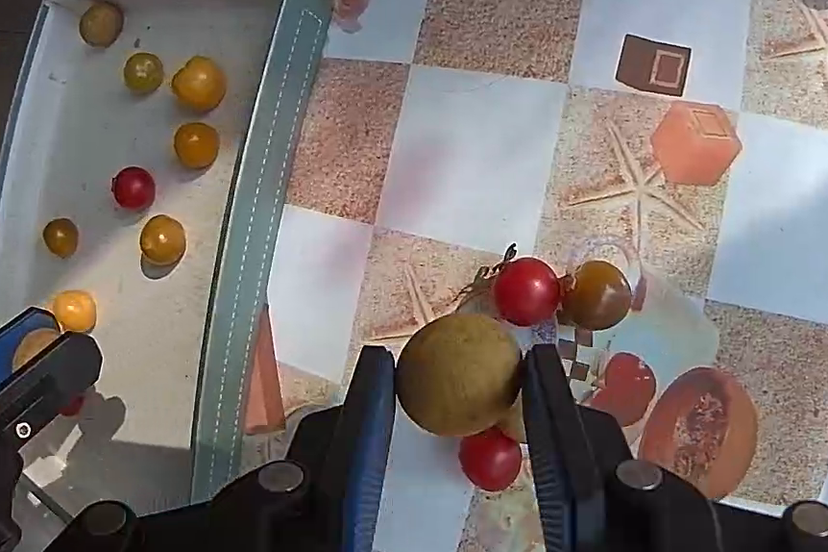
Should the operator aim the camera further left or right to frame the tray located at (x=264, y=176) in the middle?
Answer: Left.
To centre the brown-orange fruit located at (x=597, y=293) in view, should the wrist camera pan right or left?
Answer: Right.
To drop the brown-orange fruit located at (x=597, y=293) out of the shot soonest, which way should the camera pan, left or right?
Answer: Left.
